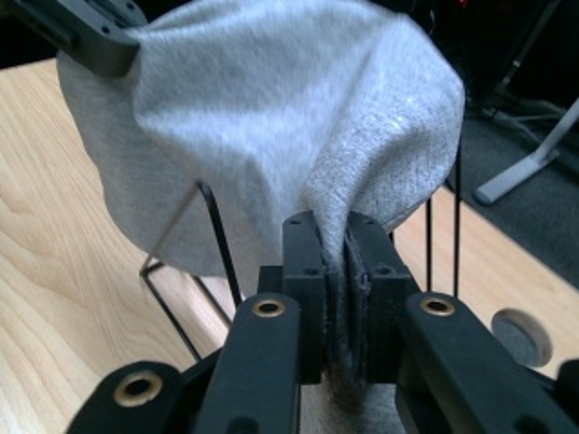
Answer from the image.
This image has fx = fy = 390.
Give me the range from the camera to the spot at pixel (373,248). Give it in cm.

8.7 centimetres.

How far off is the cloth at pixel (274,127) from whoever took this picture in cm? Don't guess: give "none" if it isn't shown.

15.5 centimetres.

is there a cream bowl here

No.

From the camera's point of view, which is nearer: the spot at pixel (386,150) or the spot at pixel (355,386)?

The spot at pixel (355,386).

